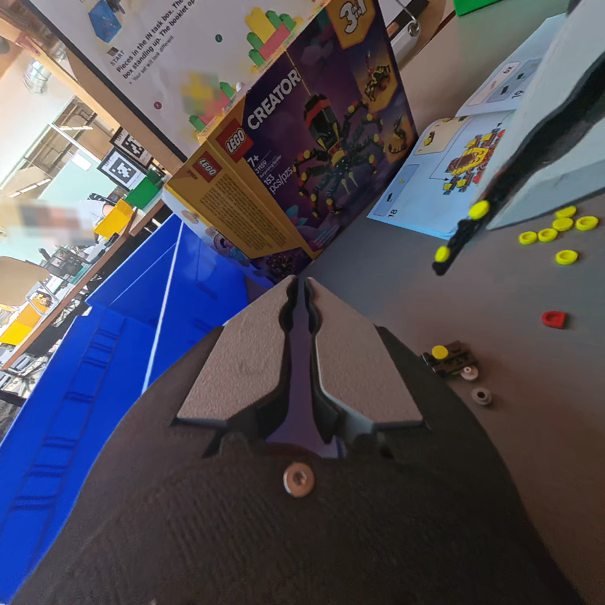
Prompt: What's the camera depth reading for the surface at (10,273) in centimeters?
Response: Roughly 142.1 centimeters

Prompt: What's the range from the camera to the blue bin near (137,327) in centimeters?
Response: Roughly 38.1 centimeters

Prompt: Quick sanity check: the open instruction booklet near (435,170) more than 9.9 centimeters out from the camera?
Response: Yes

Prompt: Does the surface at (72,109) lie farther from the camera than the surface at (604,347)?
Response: Yes

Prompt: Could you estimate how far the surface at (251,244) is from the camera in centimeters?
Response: Roughly 23.1 centimeters

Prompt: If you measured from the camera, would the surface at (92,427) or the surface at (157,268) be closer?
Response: The surface at (92,427)

